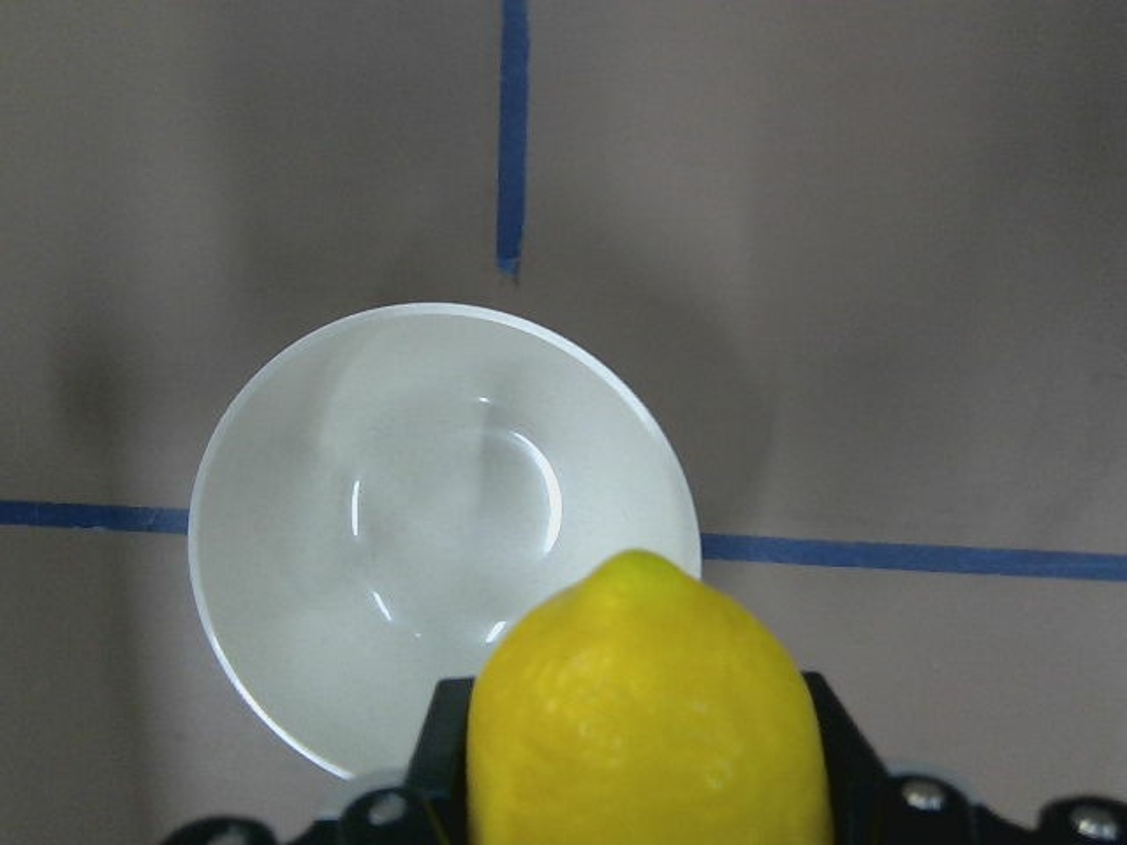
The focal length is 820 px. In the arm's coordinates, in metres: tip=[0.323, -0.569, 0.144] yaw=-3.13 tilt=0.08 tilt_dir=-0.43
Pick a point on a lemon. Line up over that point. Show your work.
Lemon: pixel (643, 713)
Where the gripper would land: (630, 546)
Gap right in the picture: about 0.002 m
Gap up in the picture: about 0.018 m, ignoring height (the point only appears below the landing spot because of the viewpoint)
Picture right, in the arm's axes = (cos(yaw), sin(yaw)) = (cos(-3.13), sin(-3.13)) = (-1.000, -0.012)
Picture up, in the arm's axes = (-sin(yaw), cos(yaw)) = (0.012, -1.000)
Move = gap right * picture right + gap up * picture up = 0.002 * (-1.000, -0.012) + 0.018 * (0.012, -1.000) = (-0.002, -0.018) m
New position = tip + move = (0.323, -0.569) + (-0.002, -0.018) = (0.321, -0.587) m
Distance to move = sqrt((-0.002)^2 + (-0.018)^2) = 0.018 m
Lined up before moving (within 0.02 m)? 0.018 < 0.02, so yes
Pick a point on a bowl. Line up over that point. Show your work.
Bowl: pixel (432, 465)
Where the gripper would land: (630, 546)
Gap right in the picture: about -0.073 m
Gap up in the picture: about 0.033 m
Picture right, in the arm's axes = (cos(yaw), sin(yaw)) = (cos(-3.13), sin(-3.13)) = (-1.000, -0.012)
Picture up, in the arm's axes = (-sin(yaw), cos(yaw)) = (0.012, -1.000)
Move = gap right * picture right + gap up * picture up = -0.073 * (-1.000, -0.012) + 0.033 * (0.012, -1.000) = (0.073, -0.032) m
New position = tip + move = (0.323, -0.569) + (0.073, -0.032) = (0.396, -0.601) m
Distance to move = sqrt(0.073^2 + (-0.032)^2) = 0.080 m
Lined up before moving (within 0.02 m)? 0.080 >= 0.02, so no
